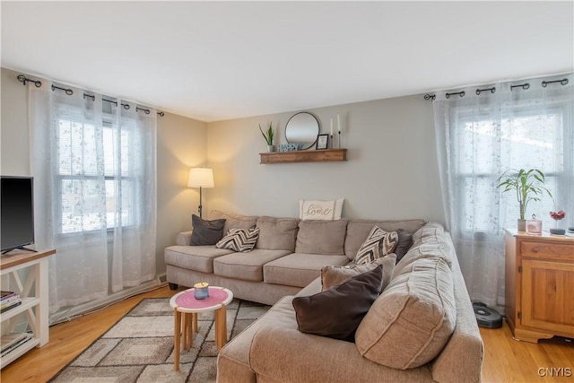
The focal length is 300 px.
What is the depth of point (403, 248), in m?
2.686
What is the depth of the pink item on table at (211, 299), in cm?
216.6
